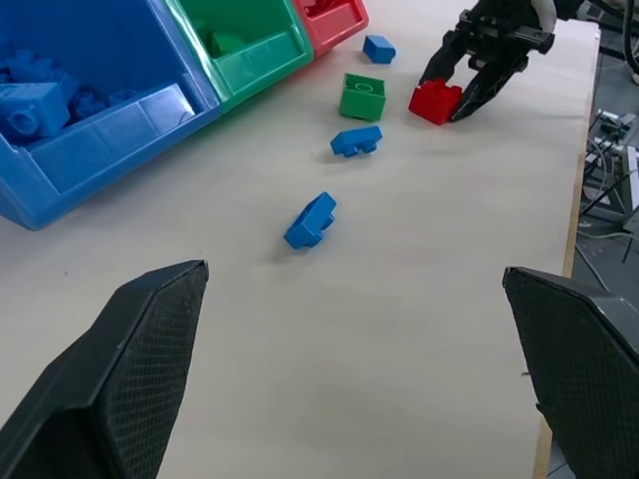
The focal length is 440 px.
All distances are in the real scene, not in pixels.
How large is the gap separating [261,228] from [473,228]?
0.418 ft

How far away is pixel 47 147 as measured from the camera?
0.18 metres

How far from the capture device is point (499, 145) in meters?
0.35

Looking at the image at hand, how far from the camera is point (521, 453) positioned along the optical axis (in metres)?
0.17

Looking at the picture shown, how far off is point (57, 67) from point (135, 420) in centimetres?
29.1

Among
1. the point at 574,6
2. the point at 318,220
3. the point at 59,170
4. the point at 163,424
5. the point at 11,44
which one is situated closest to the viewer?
the point at 163,424

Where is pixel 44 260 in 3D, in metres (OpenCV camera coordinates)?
(-0.128, 0.010, 0.203)

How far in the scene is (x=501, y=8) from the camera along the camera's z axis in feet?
1.14

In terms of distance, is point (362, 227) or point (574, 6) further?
point (574, 6)

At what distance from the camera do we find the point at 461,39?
0.38 metres

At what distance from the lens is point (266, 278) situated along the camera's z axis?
0.21 m

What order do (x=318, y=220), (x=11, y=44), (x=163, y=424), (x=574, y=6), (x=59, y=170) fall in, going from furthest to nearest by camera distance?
(x=574, y=6)
(x=11, y=44)
(x=318, y=220)
(x=59, y=170)
(x=163, y=424)

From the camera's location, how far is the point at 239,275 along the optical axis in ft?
0.70

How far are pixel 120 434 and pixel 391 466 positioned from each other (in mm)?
121

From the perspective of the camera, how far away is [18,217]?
19.0 centimetres

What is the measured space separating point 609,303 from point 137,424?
0.08 metres

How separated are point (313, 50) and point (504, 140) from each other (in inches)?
6.68

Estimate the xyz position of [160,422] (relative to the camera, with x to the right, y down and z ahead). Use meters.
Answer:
(-0.027, 0.031, 0.073)

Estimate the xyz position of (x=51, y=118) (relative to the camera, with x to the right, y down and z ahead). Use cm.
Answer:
(-11.3, -5.1, 18.6)

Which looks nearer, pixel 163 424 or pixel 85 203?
pixel 163 424

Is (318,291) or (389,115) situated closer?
(318,291)

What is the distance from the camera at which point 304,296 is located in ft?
0.68

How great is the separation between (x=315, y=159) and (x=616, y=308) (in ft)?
0.79
